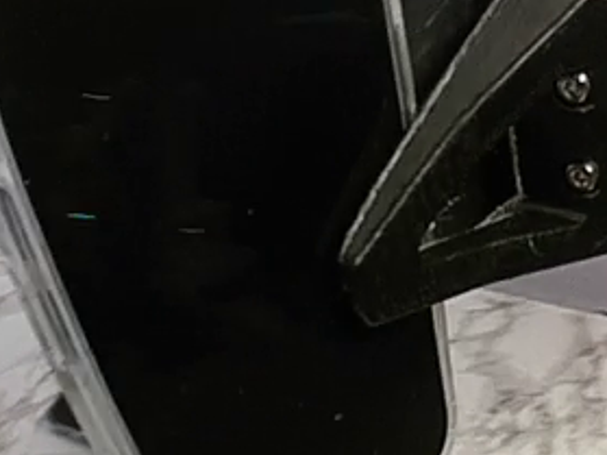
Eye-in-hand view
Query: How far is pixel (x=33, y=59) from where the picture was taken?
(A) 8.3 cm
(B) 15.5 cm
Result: A
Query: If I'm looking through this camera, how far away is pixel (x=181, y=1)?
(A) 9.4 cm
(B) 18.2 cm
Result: A
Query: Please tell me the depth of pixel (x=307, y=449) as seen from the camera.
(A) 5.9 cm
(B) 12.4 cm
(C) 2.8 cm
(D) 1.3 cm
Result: B
